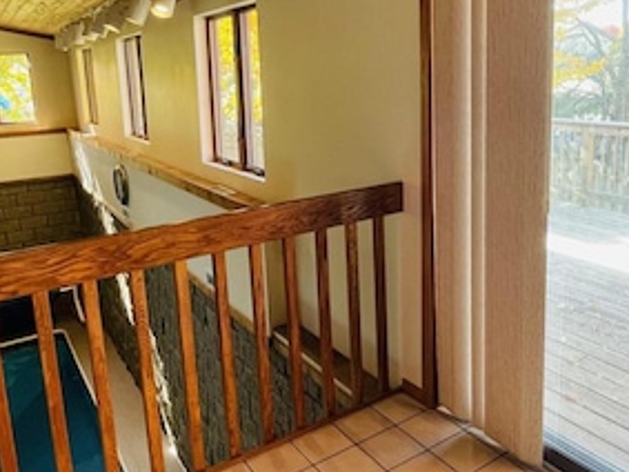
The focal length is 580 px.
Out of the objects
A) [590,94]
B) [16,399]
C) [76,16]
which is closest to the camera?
[590,94]

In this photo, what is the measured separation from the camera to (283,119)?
331cm

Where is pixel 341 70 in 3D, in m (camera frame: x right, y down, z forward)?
(0.14, -0.80, 2.72)

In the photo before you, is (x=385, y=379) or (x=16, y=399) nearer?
(x=385, y=379)

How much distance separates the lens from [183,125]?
15.8ft

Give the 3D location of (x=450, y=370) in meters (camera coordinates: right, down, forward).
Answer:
(0.56, 0.53, 2.41)

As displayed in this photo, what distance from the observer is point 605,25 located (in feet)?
5.42

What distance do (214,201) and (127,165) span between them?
243cm

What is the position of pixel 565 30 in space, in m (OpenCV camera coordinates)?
(0.81, -0.66, 1.75)

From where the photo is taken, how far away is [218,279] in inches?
88.8

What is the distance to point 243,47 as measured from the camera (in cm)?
381

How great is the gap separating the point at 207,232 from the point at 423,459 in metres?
1.17

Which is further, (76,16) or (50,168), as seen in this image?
(50,168)

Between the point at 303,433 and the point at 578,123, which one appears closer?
the point at 578,123

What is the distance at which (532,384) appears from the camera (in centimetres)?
205

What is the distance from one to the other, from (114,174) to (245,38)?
3459 millimetres

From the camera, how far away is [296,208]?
224cm

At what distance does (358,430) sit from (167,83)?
353 cm

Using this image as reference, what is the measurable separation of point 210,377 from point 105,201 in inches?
129

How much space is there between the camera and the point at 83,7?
219 inches

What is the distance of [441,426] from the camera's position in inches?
96.4

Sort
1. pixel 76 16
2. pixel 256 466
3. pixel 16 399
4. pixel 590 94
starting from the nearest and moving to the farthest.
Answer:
pixel 590 94
pixel 256 466
pixel 76 16
pixel 16 399

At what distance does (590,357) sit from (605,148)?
2.36ft
